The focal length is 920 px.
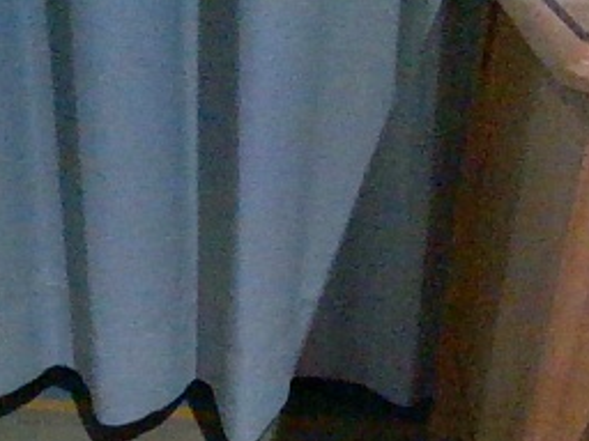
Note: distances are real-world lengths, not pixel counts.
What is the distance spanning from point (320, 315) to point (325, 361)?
0.196ft

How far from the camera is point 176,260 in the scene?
2.740 feet

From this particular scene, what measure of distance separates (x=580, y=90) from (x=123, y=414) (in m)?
0.610

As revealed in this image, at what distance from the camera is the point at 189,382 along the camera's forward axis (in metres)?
0.920

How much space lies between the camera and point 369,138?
838 mm

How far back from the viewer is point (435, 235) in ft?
2.849

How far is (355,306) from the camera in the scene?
0.932 m

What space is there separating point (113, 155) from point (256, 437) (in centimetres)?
32.1

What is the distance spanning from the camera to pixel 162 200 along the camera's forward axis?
80.0 cm

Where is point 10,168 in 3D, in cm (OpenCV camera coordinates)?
(-24.3, -4.3, 79.5)

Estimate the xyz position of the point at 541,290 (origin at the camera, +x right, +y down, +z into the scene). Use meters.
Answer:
(0.131, 0.038, 0.488)

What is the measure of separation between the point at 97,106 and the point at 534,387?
43.6 cm

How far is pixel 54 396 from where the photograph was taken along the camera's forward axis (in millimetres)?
1005

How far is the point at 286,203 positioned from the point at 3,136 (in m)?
0.243

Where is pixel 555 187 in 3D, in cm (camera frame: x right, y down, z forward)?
(13.3, -1.6, 48.1)

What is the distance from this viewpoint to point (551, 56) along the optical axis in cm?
45.1

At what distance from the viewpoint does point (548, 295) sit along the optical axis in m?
0.475

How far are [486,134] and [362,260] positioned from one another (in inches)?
8.83
